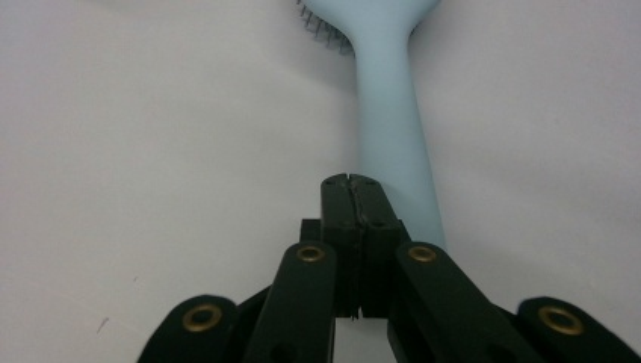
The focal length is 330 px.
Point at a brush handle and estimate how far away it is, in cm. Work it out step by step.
Position in the image: (395, 159)
Edge pixels: (360, 148), (424, 136)
Size in the image = √((424 − 360)² + (148 − 136)²) = 65 px
Real size ≈ 2.1 cm
Distance from the camera = focal length × real size / size in the image = 330 × 2.1 / 65 = 10.7 cm
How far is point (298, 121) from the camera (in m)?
0.148
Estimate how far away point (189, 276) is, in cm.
12.8
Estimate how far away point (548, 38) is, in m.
0.155
